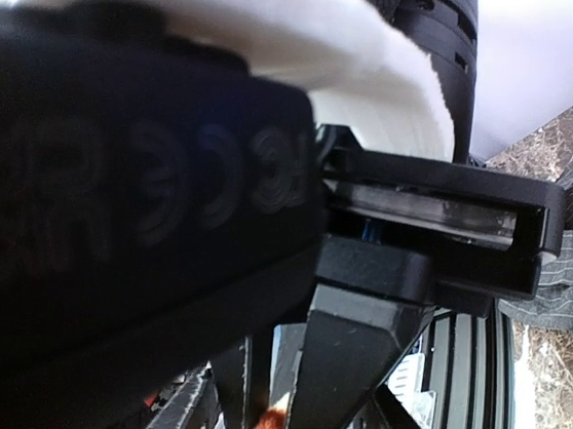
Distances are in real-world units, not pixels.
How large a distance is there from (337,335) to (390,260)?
0.017m

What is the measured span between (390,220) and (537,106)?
551mm

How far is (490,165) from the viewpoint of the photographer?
494 mm

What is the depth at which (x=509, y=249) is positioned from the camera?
0.065 meters

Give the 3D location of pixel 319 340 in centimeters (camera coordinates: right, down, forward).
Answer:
(0.6, 2.4, 6.5)

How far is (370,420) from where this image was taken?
0.248 feet

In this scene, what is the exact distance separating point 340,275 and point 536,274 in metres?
0.045

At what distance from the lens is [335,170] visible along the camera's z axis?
7.1cm

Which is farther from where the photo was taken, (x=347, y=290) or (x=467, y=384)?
(x=467, y=384)

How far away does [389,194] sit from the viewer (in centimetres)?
6.9

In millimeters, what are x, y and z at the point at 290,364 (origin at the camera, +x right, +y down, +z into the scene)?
(1, 52, 114)

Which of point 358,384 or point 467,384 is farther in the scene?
point 467,384

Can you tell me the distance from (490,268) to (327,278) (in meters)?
0.037

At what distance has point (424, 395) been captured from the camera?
329mm

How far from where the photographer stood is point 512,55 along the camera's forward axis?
0.411 metres

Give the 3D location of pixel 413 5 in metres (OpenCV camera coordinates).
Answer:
(0.038, -0.062, 0.087)

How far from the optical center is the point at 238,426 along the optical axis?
3.16 inches

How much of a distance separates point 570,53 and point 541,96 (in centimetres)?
8.6

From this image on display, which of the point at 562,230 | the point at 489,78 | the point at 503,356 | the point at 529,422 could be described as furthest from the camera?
the point at 489,78

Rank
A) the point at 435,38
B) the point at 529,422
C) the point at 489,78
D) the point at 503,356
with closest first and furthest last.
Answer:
1. the point at 435,38
2. the point at 529,422
3. the point at 503,356
4. the point at 489,78

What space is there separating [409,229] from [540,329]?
0.314 m

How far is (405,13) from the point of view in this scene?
0.087m

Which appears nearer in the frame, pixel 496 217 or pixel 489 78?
pixel 496 217
